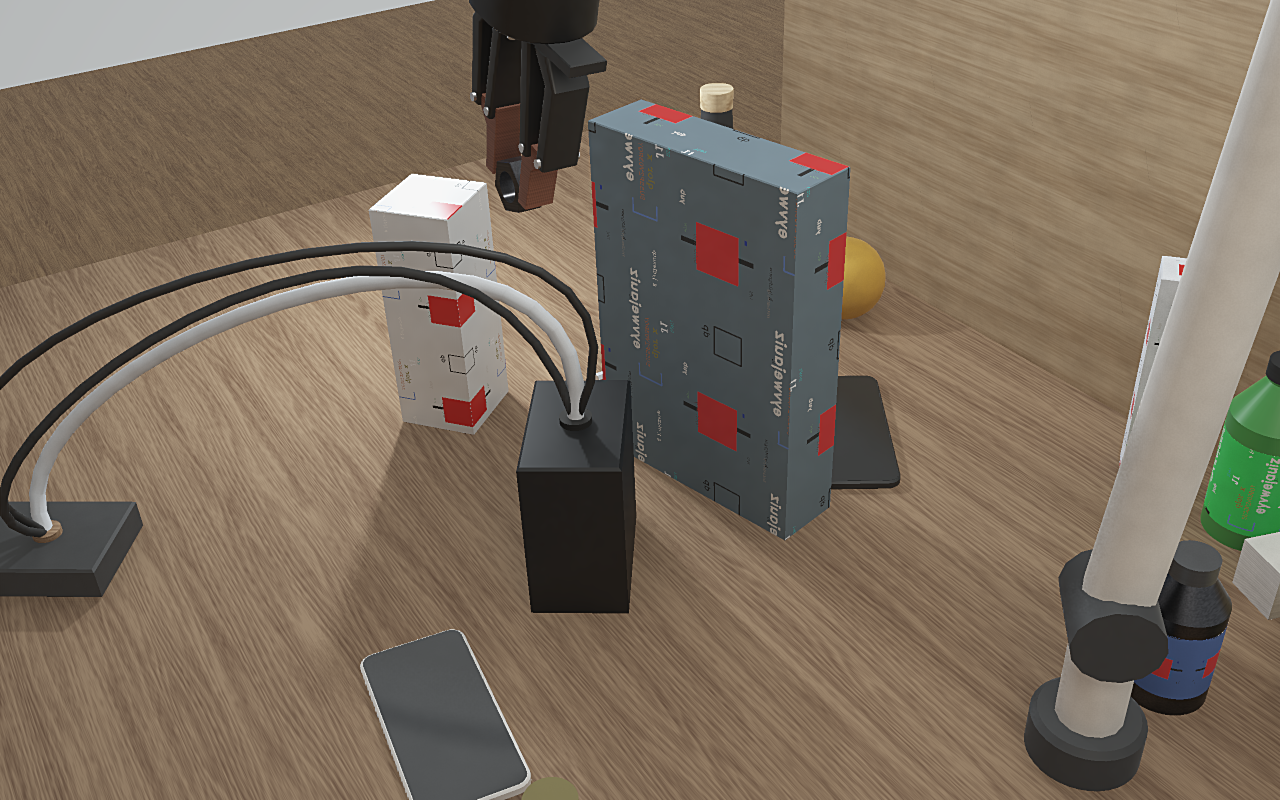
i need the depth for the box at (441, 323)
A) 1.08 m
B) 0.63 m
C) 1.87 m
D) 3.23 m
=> A
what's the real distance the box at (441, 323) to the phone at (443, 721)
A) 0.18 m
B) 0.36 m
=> B
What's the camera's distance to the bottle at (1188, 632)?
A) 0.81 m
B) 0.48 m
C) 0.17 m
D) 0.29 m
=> A
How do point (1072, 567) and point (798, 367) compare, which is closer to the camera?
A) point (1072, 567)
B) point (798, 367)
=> A
